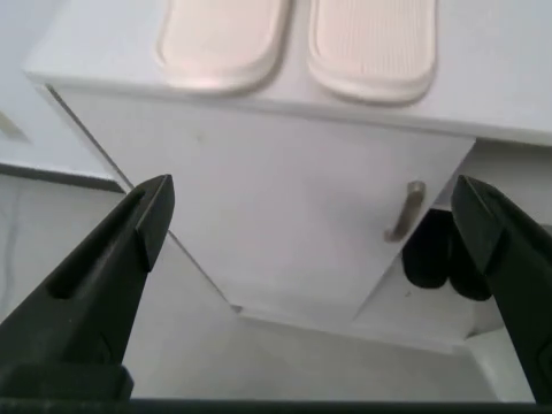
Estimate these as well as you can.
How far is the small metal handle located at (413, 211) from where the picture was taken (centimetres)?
31.3
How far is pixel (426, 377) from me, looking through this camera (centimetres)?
97.0
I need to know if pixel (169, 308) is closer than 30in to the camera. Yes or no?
no
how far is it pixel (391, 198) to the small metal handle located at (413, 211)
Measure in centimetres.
2.8
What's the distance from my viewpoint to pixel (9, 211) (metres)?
1.231
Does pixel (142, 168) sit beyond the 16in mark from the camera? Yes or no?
no
